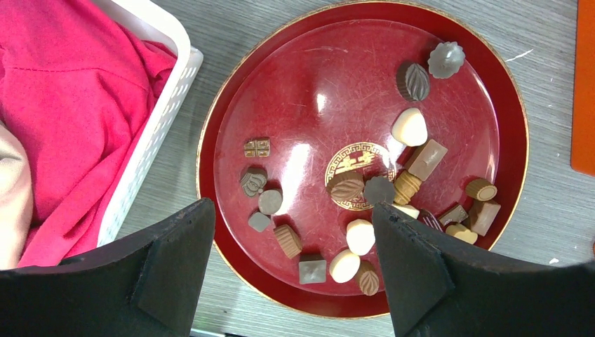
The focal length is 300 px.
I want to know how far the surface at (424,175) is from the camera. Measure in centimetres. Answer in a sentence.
In this image, the depth of the surface at (424,175) is roughly 28.2 centimetres.
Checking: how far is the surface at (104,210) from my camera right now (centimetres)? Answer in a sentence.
From the viewpoint of this photo, the surface at (104,210) is 20.9 centimetres away.
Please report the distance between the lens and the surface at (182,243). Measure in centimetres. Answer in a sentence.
From the viewpoint of this photo, the surface at (182,243) is 10.9 centimetres away.
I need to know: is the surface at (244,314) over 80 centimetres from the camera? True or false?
false
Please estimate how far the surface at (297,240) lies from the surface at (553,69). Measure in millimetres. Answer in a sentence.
As the crow flies, the surface at (297,240) to the surface at (553,69) is 289 millimetres.
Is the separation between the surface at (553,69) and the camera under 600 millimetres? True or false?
true
